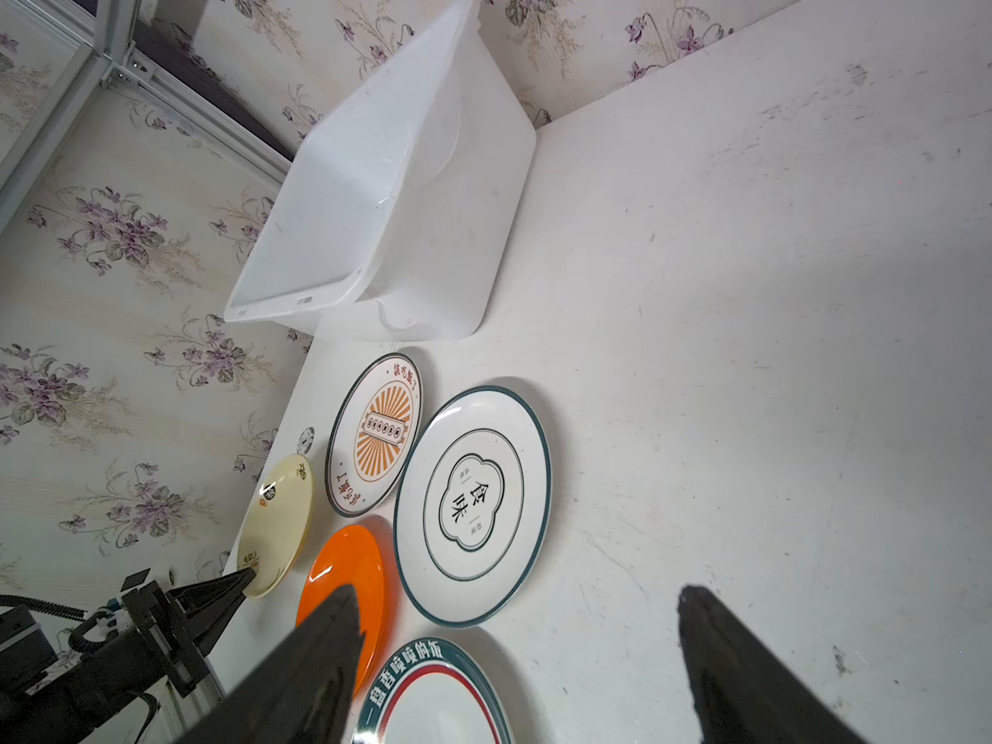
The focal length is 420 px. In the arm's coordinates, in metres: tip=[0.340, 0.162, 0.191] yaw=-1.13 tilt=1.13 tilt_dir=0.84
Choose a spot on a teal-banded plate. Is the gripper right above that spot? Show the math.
Teal-banded plate: at (434, 703)
Spot straight below the gripper: (731, 612)
Offset right in the picture ≈ -0.226 m
Offset up in the picture ≈ -0.054 m
Picture right, in the arm's axes = (cos(yaw), sin(yaw)) = (cos(-1.13), sin(-1.13)) = (0.427, -0.904)
Picture up, in the arm's axes = (-sin(yaw), cos(yaw)) = (0.904, 0.427)
Move = offset right × picture right + offset up × picture up = -0.226 × (0.427, -0.904) + (-0.054) × (0.904, 0.427) = (-0.145, 0.181) m
Goal = tip + move = (0.340, 0.162) + (-0.145, 0.181) = (0.195, 0.343) m
Distance to move = √((-0.145)² + 0.181²) = 0.232 m
Lined up (within 0.02 m)? 0.232 ≥ 0.02, so no
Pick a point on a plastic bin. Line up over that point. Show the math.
Plastic bin: at (428, 257)
Spot straight below the gripper: (731, 612)
Offset right in the picture ≈ -0.163 m
Offset up in the picture ≈ 0.258 m
Picture right, in the arm's axes = (cos(yaw), sin(yaw)) = (cos(-1.13), sin(-1.13)) = (0.427, -0.904)
Picture up, in the arm's axes = (-sin(yaw), cos(yaw)) = (0.904, 0.427)
Move = offset right × picture right + offset up × picture up = -0.163 × (0.427, -0.904) + 0.258 × (0.904, 0.427) = (0.164, 0.258) m
Goal = tip + move = (0.340, 0.162) + (0.164, 0.258) = (0.504, 0.420) m
Distance to move = √(0.164² + 0.258²) = 0.306 m
Lined up already (within 0.02 m)? 0.306 ≥ 0.02, so no
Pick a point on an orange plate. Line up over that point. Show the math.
Orange plate: at (356, 567)
Spot straight below the gripper: (731, 612)
Offset right in the picture ≈ -0.344 m
Offset up in the picture ≈ 0.041 m
Picture right, in the arm's axes = (cos(yaw), sin(yaw)) = (cos(-1.13), sin(-1.13)) = (0.427, -0.904)
Picture up, in the arm's axes = (-sin(yaw), cos(yaw)) = (0.904, 0.427)
Move = offset right × picture right + offset up × picture up = -0.344 × (0.427, -0.904) + 0.041 × (0.904, 0.427) = (-0.110, 0.328) m
Goal = tip + move = (0.340, 0.162) + (-0.110, 0.328) = (0.230, 0.490) m
Distance to move = √((-0.110)² + 0.328²) = 0.346 m
Lined up already (within 0.02 m)? 0.346 ≥ 0.02, so no
